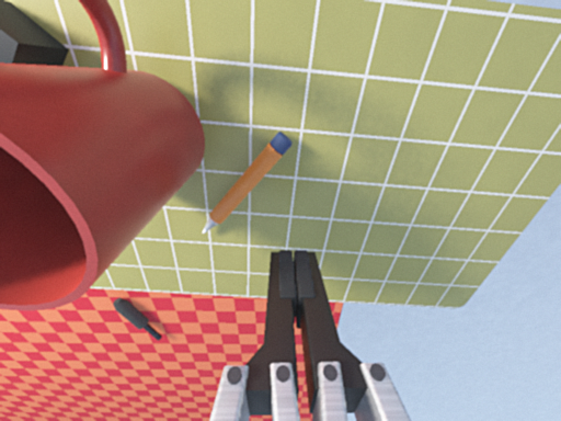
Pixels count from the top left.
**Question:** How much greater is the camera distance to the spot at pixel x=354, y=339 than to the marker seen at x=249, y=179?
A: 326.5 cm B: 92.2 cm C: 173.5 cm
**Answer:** C: 173.5 cm

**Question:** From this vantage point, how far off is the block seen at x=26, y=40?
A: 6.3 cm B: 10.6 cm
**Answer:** B: 10.6 cm

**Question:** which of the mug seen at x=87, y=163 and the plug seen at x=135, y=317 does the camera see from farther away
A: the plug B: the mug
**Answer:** A: the plug

